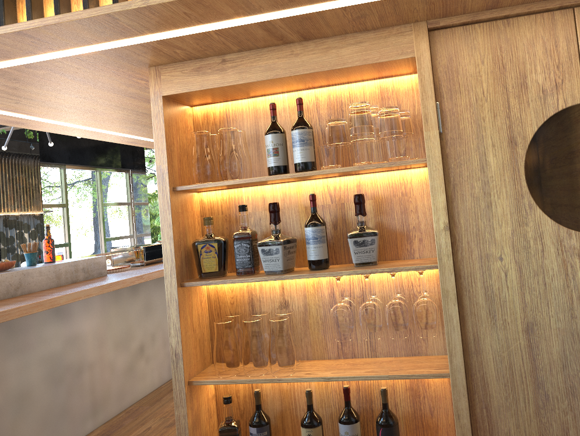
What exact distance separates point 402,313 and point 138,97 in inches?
64.9

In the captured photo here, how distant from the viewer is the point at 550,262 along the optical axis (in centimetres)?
170

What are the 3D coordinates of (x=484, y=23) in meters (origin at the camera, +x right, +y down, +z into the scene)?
(0.68, -0.68, 1.73)

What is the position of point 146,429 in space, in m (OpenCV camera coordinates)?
(-0.98, 1.45, 3.81)

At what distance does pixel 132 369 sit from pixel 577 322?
3576mm

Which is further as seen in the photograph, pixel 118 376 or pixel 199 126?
pixel 118 376

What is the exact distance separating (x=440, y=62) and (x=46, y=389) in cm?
315

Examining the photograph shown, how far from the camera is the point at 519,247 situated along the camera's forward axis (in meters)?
1.73

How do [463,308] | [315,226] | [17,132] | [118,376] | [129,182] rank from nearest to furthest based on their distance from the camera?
1. [463,308]
2. [315,226]
3. [118,376]
4. [17,132]
5. [129,182]

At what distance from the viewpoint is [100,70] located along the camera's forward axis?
2096mm

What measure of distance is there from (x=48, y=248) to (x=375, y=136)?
285 centimetres

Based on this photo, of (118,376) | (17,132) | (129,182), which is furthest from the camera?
(129,182)

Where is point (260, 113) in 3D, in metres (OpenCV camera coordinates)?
(-0.13, -0.45, 2.22)

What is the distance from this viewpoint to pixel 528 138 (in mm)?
1703

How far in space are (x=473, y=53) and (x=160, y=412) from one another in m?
3.49

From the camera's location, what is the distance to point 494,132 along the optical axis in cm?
174

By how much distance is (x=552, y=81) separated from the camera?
5.48ft

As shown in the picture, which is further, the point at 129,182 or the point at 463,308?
the point at 129,182

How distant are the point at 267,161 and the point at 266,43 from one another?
1.48 ft

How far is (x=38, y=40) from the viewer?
171 cm

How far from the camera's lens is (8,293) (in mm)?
3283

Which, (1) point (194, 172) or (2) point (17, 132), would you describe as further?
(2) point (17, 132)

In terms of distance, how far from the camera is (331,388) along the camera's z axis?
217cm
